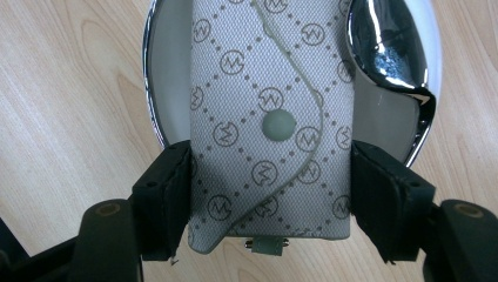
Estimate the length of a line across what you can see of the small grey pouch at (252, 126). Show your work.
Real size ≈ 5.4 cm
Edge pixels: (192, 125), (351, 128)
Size in the image = √((351 − 192)² + (128 − 125)²) = 159 px
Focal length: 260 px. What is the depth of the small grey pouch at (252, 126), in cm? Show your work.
Depth = focal length × real size / size in the image = 260 × 5.4 / 159 = 8.8 cm
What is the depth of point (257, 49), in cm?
8.3
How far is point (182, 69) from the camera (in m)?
0.133
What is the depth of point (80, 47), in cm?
18.1
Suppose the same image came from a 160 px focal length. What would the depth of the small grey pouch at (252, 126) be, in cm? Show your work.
Depth = focal length × real size / size in the image = 160 × 5.4 / 159 = 5.4 cm
